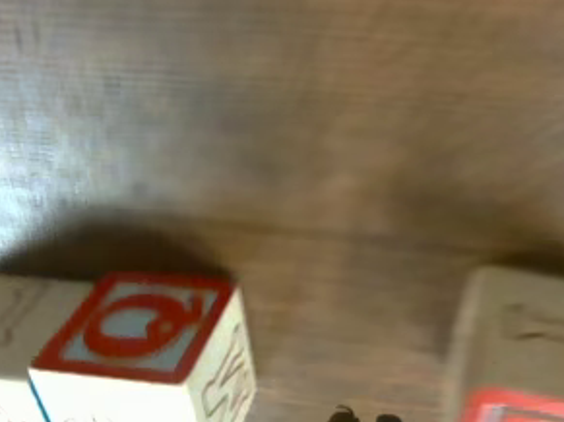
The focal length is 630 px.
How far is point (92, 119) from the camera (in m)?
0.12
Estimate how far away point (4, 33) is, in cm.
10.9
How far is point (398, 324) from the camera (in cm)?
12.9
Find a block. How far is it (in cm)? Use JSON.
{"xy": [142, 370], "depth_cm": 10.8}
